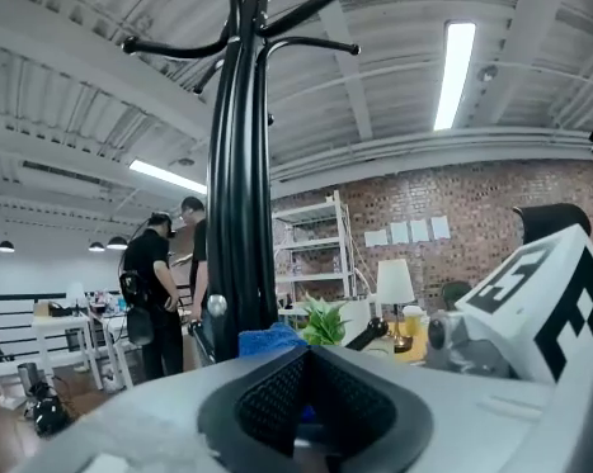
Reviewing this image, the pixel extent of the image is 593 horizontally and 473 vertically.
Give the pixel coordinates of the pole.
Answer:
(239,173)

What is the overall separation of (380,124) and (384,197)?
1002 millimetres

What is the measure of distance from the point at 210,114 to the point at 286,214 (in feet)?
5.010

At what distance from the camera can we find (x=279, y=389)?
75 mm

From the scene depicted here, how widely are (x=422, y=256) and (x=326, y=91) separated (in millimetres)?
2375

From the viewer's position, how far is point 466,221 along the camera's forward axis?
2057 mm

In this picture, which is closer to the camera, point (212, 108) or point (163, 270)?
point (163, 270)

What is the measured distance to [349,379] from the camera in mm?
69

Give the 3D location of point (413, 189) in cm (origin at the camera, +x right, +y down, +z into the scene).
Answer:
(163.9, -69.0, 240.6)

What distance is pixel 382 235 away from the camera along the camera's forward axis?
8.315ft

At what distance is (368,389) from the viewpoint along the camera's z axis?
0.058m

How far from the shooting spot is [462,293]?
1.936 metres

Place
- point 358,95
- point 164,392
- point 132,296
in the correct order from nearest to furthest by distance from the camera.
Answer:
point 164,392 < point 132,296 < point 358,95

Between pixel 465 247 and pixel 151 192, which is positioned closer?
pixel 465 247

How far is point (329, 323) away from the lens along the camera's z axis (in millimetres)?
437

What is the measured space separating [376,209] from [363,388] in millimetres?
2815

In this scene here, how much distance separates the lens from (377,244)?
8.368 feet

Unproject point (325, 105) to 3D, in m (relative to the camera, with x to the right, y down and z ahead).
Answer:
(0.333, -1.583, 2.056)
